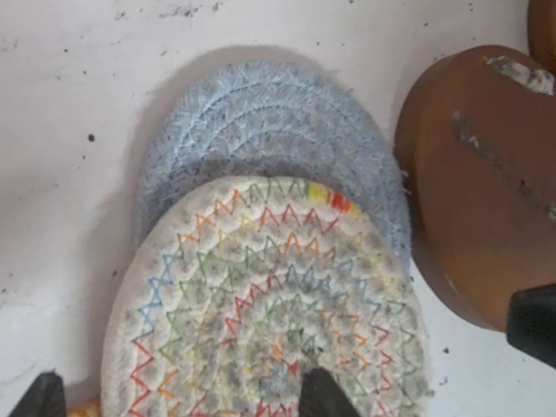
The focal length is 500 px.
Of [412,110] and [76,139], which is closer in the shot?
[76,139]

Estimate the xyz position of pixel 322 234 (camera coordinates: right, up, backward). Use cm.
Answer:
(1.2, -0.7, -17.2)

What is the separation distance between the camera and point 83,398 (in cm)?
14.2

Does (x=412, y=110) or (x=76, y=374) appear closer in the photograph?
(x=76, y=374)

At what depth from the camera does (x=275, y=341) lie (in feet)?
0.533

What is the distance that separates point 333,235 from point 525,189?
0.103 meters

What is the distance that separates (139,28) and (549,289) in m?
0.142

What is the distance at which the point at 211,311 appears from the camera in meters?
0.152

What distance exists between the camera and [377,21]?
0.207 meters

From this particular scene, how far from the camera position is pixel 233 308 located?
156 mm

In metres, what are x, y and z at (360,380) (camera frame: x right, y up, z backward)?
(0.023, -0.049, -0.178)

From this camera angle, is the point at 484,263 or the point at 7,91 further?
the point at 484,263

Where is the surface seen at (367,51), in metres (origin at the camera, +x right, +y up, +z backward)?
(0.034, 0.059, -0.204)

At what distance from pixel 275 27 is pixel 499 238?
4.72 inches

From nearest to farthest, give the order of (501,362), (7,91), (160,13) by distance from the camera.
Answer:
(7,91) < (160,13) < (501,362)

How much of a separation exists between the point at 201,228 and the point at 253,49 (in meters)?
0.065

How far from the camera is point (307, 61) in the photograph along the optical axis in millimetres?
187

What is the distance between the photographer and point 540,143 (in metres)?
0.239

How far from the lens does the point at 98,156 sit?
5.68 inches

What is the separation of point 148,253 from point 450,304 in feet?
0.414

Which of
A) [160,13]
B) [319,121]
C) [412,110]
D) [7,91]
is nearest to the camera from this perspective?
[7,91]

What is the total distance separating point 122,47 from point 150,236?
56mm

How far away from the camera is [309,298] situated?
0.169 metres
